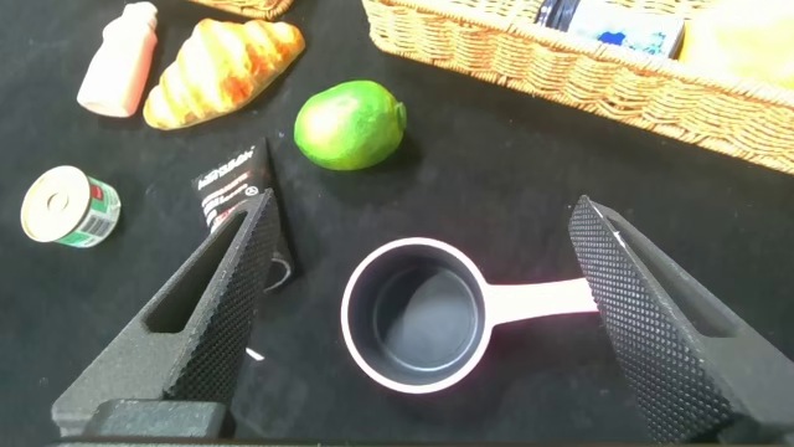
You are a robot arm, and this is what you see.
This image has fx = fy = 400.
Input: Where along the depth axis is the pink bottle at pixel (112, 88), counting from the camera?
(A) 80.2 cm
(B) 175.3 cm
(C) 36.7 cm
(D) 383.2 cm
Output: C
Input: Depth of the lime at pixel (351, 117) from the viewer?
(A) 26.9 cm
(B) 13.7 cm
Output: A
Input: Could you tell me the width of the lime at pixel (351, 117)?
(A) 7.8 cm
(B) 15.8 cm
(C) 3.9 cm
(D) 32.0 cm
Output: A
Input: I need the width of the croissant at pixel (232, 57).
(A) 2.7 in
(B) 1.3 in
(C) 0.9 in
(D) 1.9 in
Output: A
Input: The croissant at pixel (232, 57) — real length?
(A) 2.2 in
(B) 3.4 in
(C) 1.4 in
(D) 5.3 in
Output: D
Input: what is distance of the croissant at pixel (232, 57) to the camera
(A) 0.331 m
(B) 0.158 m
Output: A
